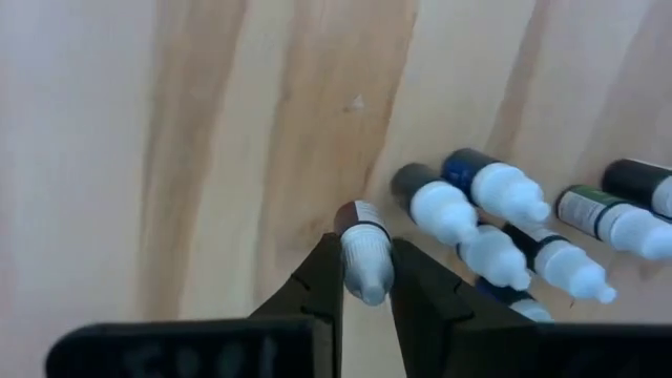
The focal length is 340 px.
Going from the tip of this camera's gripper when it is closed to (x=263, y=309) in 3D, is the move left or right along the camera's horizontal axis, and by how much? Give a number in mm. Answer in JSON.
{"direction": "left", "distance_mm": 24}

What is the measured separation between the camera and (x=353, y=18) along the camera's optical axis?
11.6 cm

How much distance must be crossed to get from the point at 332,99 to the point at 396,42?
30 millimetres

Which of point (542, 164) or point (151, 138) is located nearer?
point (151, 138)

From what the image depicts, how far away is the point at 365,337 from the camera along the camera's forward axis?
164 mm

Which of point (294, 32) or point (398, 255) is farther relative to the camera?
point (294, 32)

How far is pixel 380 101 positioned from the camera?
5.01 inches

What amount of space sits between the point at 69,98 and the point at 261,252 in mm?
86

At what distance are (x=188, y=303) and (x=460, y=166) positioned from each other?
0.12 metres

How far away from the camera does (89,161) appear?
0.12 meters

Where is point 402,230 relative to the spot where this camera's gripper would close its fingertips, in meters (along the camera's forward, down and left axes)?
(0.037, -0.003, -0.017)

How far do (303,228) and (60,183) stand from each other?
8.9cm

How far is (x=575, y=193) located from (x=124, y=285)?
195 millimetres

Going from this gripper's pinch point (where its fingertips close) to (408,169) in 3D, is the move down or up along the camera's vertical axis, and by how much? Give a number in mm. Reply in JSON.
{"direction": "up", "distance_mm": 28}

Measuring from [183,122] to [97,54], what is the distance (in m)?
0.03

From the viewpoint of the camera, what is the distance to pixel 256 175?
130mm

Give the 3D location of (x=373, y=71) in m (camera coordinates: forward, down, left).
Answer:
(0.123, -0.044, -0.012)

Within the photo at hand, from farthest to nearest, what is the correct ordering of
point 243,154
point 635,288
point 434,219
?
1. point 635,288
2. point 243,154
3. point 434,219

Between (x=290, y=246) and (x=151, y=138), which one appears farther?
(x=290, y=246)

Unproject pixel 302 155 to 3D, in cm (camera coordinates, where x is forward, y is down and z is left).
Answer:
(13.0, -1.4, 1.4)

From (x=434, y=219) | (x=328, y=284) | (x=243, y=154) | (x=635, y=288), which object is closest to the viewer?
(x=328, y=284)

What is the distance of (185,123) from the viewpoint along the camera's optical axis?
120 mm

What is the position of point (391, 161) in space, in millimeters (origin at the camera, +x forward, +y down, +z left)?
(136, -12, -21)

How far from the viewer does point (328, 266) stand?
81mm

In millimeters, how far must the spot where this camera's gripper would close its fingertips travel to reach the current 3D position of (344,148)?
43

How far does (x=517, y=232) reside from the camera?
0.481 ft

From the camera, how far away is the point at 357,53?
12.0 cm
